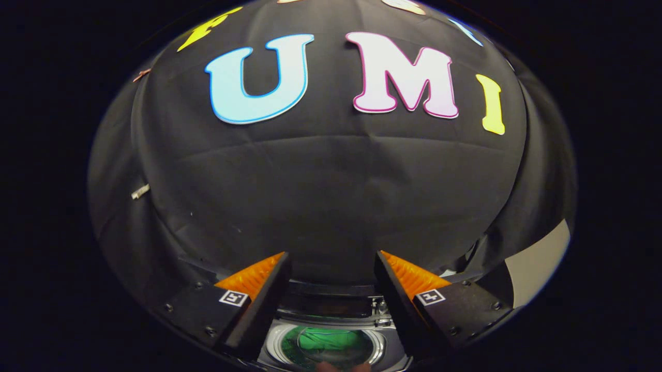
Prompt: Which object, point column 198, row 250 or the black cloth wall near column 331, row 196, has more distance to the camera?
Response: point column 198, row 250

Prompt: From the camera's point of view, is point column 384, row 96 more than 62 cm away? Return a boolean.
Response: false

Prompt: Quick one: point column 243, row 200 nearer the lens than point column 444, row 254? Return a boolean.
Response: true

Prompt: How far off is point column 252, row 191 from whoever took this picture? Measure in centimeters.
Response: 50.0 cm

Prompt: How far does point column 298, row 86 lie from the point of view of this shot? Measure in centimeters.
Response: 34.2 cm

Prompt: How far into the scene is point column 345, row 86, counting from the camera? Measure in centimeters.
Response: 35.1 cm

